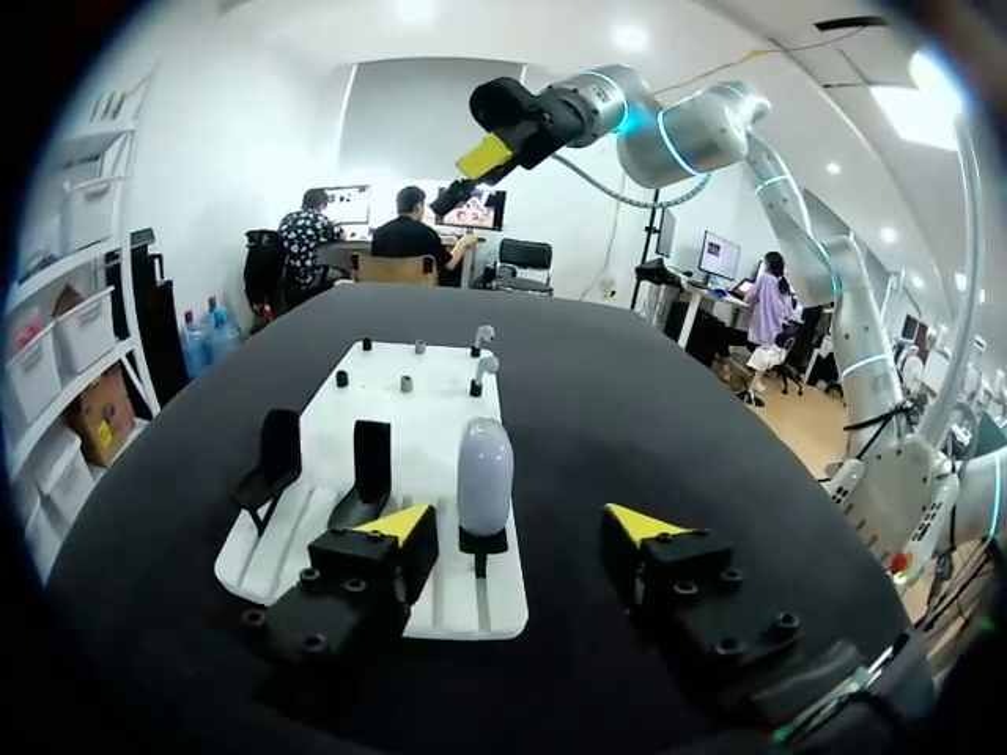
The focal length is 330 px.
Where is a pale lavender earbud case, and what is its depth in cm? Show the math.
Location: (485, 469)
Edges: (457, 478), (512, 478)
Span in pixels = 512 − 457 = 55 px
Real span ≈ 2.2 cm
Depth = focal length × real span / span in pixels = 330 × 2.2 / 55 = 13.2 cm
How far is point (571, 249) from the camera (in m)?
2.74
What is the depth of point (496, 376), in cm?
33.5
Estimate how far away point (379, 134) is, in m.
2.08
